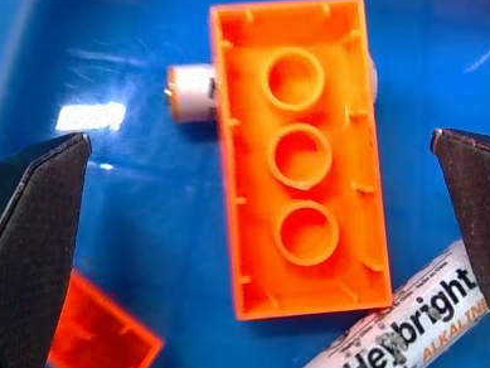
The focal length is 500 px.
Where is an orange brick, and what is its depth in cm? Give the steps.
Location: (290, 58)
Edges: (286, 1), (314, 312)
Span in pixels = √((314 − 286)² + (312 − 1)²) = 312 px
True span ≈ 6.3 cm
Distance = focal length × true span ÷ span in pixels = 500 × 6.3 ÷ 312 = 10.1 cm
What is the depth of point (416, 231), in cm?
11.6
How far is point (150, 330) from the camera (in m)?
0.110
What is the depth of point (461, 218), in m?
0.094
